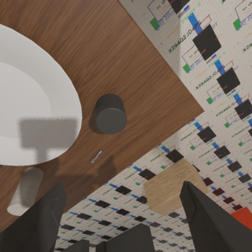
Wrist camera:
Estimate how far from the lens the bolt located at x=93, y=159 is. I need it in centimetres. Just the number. 27.5
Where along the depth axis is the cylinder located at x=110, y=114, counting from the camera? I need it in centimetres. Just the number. 18.6
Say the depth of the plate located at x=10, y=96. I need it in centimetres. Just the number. 19.5
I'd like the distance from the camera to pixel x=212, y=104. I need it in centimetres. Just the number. 127.9
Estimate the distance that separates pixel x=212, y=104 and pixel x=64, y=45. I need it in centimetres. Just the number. 133.5
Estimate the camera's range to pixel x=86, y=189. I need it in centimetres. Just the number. 33.2
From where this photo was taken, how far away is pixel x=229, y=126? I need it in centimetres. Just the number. 144.3
